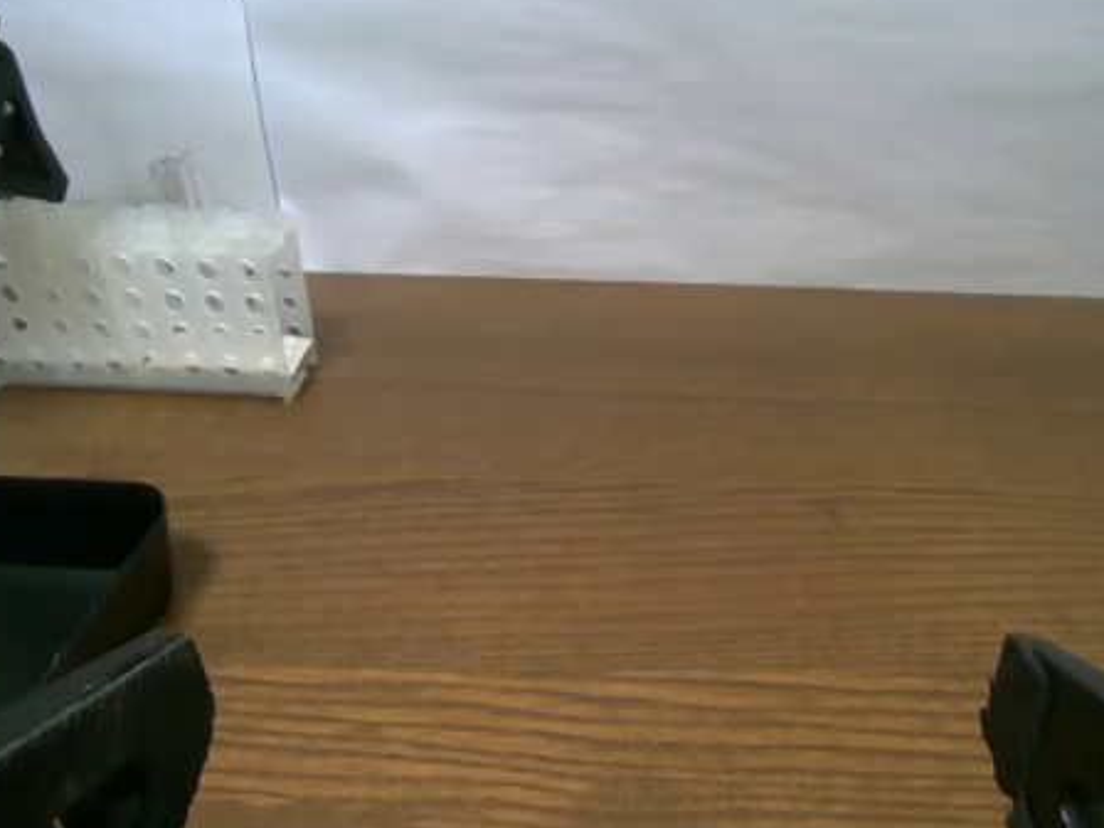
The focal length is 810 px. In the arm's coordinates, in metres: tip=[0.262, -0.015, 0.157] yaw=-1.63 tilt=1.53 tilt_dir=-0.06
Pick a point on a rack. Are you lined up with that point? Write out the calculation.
Rack: pixel (119, 306)
Where the gripper would land if lowered straight down: below the image
Offset right in the image: about -0.260 m
Offset up in the image: about 0.331 m
Image right, in the arm's axes = (cos(yaw), sin(yaw)) = (cos(-1.63), sin(-1.63)) = (-0.059, -0.998)
Image up, in the arm's axes = (-sin(yaw), cos(yaw)) = (0.998, -0.059)
Move = offset right * image right + offset up * image up = -0.260 * (-0.059, -0.998) + 0.331 * (0.998, -0.059) = (0.346, 0.240) m
New position = tip + move = (0.262, -0.015) + (0.346, 0.240) = (0.608, 0.225) m
Length of the move = sqrt(0.346^2 + 0.240^2) = 0.421 m
Lined up (within 0.02 m)? 0.421 >= 0.02, so no
